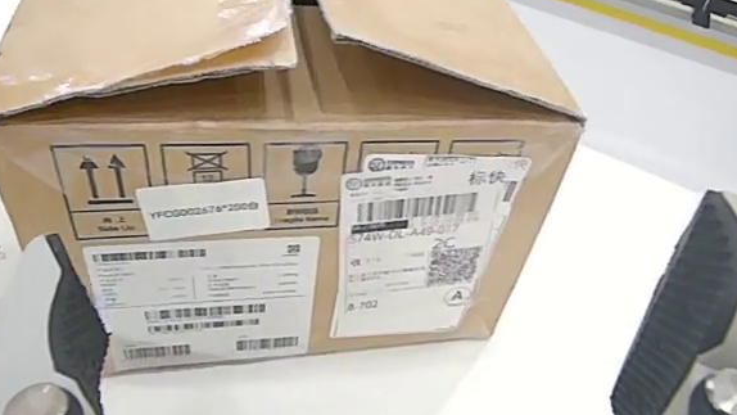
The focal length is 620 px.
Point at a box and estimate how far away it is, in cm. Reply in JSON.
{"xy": [284, 127], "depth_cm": 24.0}
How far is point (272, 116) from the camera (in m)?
0.24
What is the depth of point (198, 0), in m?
0.26
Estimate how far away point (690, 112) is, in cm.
172.8
